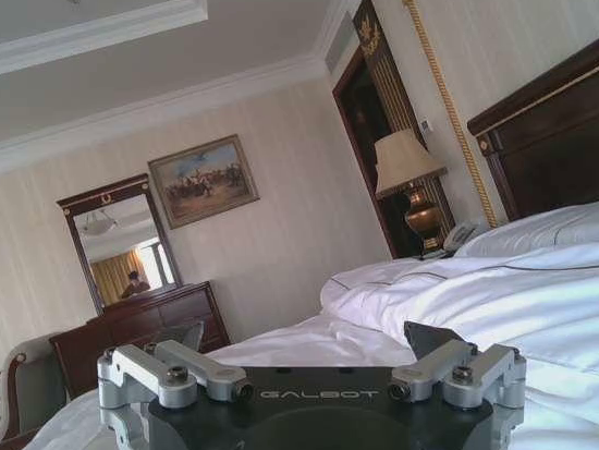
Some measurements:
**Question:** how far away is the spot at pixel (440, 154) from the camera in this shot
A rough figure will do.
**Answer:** Around 2.52 m

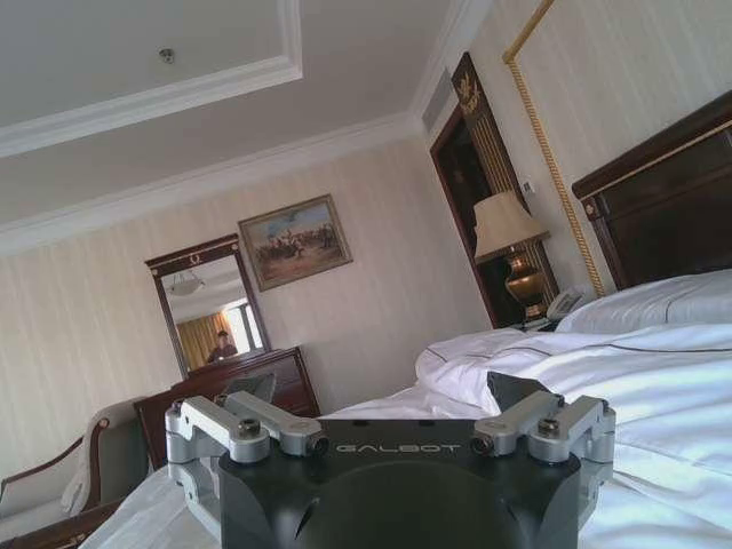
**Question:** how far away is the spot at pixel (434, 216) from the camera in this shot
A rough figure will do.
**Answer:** Around 3.77 m

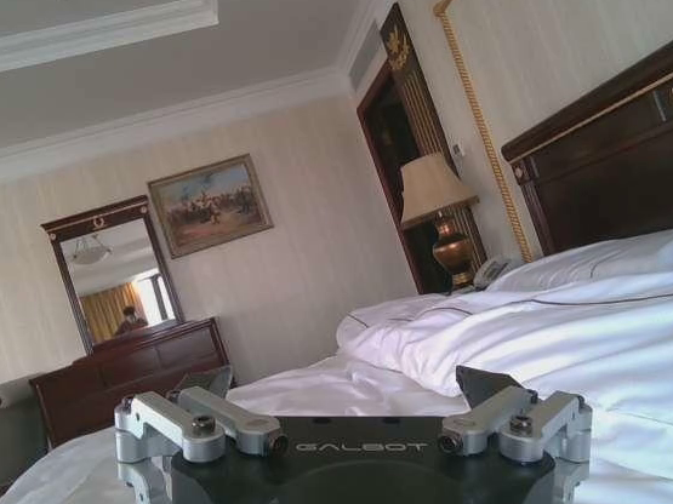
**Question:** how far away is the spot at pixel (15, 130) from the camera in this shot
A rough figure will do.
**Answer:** Around 3.06 m

